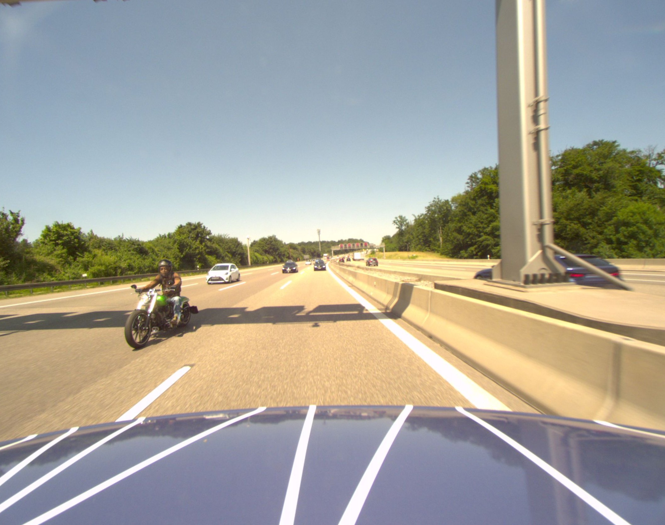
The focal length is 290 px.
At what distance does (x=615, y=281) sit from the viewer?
23.0 ft

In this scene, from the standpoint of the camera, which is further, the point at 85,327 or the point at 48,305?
the point at 48,305

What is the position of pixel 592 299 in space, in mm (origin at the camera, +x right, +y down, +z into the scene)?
(3627, 519, 4285)

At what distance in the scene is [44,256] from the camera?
2474cm

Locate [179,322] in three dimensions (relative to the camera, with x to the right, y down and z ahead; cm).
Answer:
(-334, 131, 595)

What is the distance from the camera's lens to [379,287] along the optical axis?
10258mm

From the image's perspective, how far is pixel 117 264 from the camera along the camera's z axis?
100ft

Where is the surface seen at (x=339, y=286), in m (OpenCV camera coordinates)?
(0.32, 1.44, 16.87)

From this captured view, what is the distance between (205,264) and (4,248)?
3366 cm

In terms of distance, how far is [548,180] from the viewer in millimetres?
69180

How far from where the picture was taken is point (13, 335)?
21.8ft

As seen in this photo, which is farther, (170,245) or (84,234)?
(170,245)

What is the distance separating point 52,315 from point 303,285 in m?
12.2

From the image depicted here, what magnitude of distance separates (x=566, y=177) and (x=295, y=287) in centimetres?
7957

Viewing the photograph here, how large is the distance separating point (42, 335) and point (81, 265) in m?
27.3

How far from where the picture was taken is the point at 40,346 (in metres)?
5.67

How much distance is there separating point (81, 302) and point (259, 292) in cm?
825

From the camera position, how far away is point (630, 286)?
6.70 m

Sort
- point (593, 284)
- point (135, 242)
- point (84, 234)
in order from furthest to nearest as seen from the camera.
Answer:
point (135, 242), point (84, 234), point (593, 284)

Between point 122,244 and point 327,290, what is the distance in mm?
33063

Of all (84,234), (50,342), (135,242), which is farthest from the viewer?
(135,242)

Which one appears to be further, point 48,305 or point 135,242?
point 135,242

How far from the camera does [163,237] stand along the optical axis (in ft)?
156
